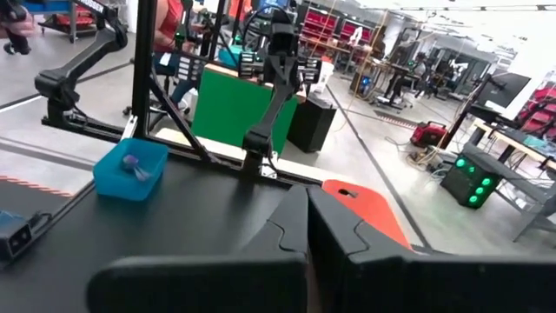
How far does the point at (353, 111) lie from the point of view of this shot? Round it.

roughly 5.0m

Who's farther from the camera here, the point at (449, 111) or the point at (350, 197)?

the point at (449, 111)

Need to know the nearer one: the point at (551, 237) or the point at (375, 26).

the point at (551, 237)

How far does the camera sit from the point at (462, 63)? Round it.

roughly 4.6m

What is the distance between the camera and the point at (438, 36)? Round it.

roughly 4.5m

